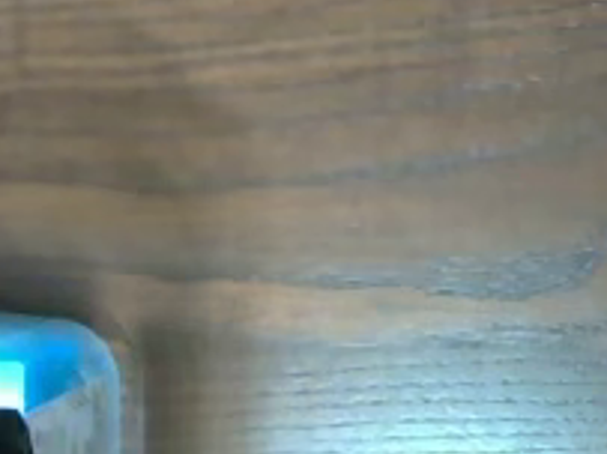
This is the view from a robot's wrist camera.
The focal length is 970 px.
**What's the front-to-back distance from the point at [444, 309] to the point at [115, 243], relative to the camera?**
41 millimeters.

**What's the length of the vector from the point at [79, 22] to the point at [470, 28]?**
121 millimeters.

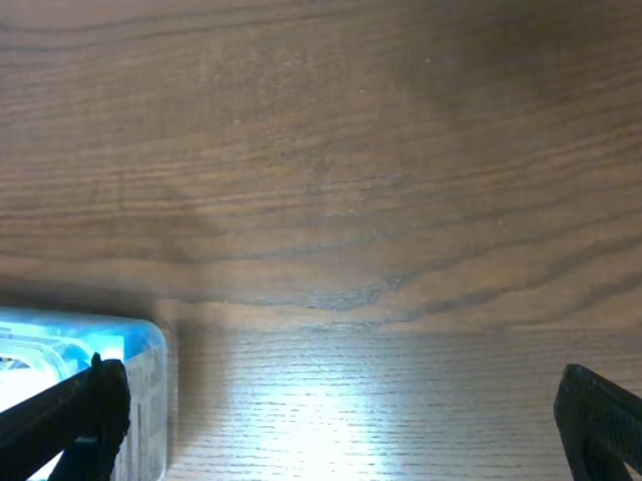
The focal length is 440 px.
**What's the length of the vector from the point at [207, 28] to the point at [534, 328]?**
270 millimeters.

